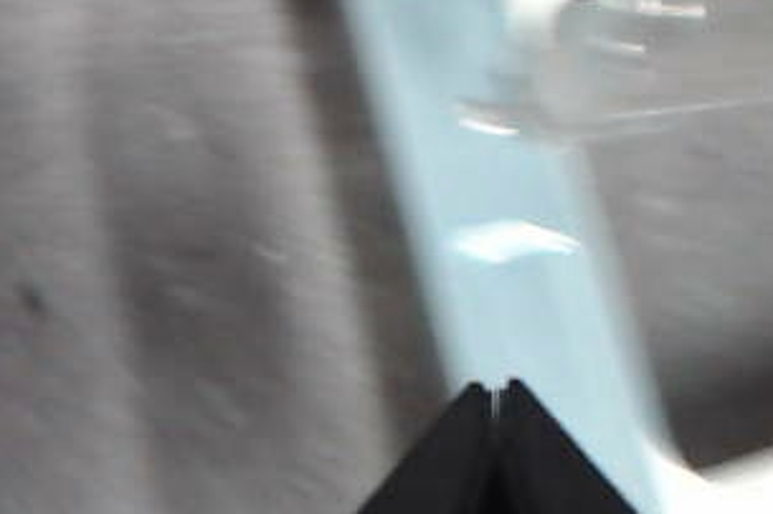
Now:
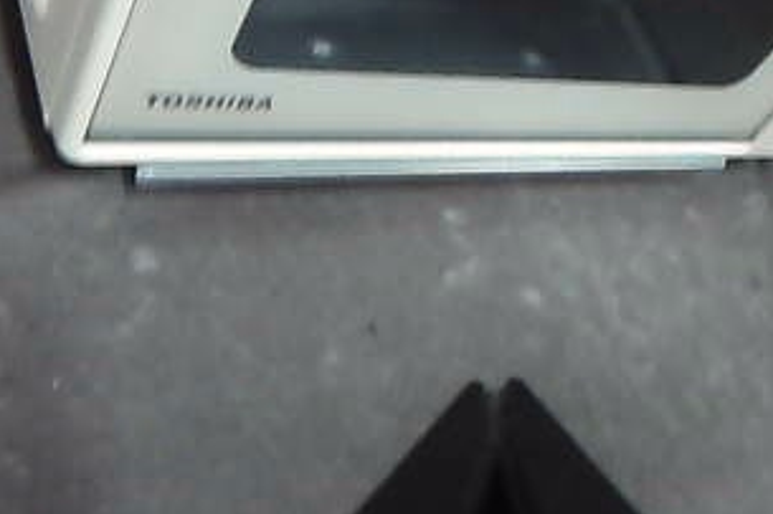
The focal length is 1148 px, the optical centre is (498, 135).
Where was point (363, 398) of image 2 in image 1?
[700, 265]
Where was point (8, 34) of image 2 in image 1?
out of view
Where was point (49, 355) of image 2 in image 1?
[255, 208]
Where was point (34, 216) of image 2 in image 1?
out of view
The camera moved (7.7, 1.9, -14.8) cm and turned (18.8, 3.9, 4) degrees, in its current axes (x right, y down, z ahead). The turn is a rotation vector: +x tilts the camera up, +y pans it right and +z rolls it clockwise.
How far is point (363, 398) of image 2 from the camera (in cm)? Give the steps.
Same point in image 1: (700, 265)
Lens distortion: small
Corrected for the turn = (700, 265) rotated by (-18.8, -3.9, -4) degrees = (658, 659)
Shift in x = 658 - 363 = 295 px
Pixels from centre = 658 - 498 = 160 px
Depth = (focal length * move right - pixels from centre * move ahead) / shift = (1148 * 7.7 - 160 * (-14.8)) / 295 = (8839.6 - (-2368)) / 295 = 11207.6 / 295 = 38.0 cm
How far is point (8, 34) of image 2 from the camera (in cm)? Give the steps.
Same point in image 1: out of view, so can't triangulate
Depth ~ 41.0 cm
